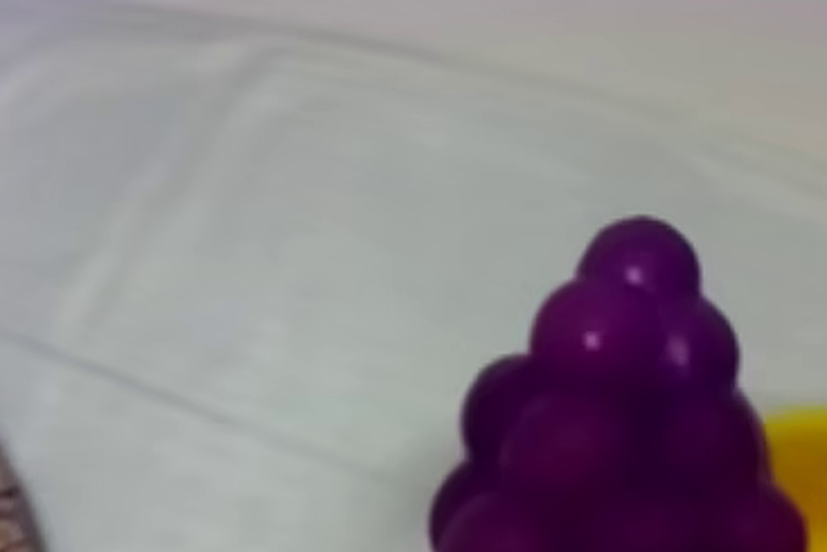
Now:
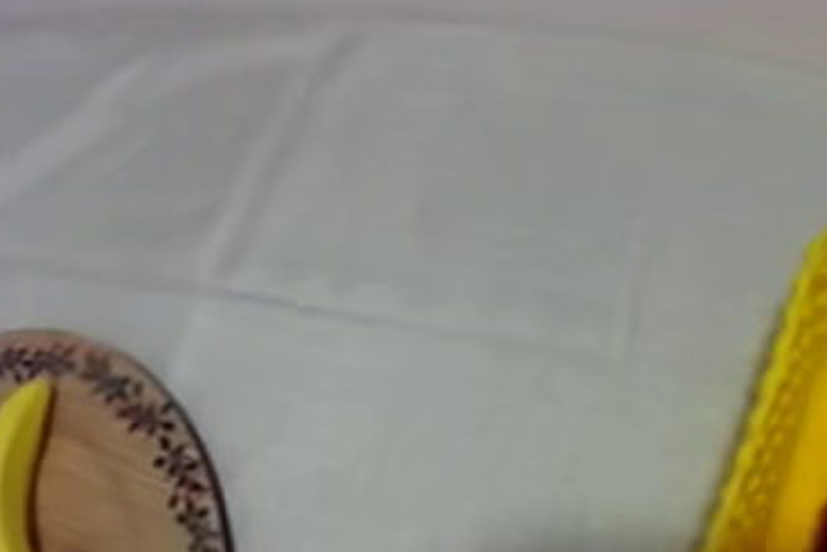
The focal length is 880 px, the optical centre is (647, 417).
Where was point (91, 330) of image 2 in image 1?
out of view
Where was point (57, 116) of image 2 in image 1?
out of view
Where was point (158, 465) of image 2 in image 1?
out of view
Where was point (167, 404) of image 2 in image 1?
[5, 490]
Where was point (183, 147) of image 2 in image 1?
[54, 173]
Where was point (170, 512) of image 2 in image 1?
out of view
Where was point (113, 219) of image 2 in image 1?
out of view
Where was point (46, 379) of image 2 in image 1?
out of view
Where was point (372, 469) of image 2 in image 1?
out of view
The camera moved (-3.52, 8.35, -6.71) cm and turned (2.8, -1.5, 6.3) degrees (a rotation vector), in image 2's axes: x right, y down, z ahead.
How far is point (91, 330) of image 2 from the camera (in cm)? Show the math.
Match in image 1: out of view, so can't triangulate
Estimated depth ≈ 40.2 cm
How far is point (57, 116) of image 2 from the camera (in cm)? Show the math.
Match in image 1: out of view, so can't triangulate
Estimated depth ≈ 44.9 cm
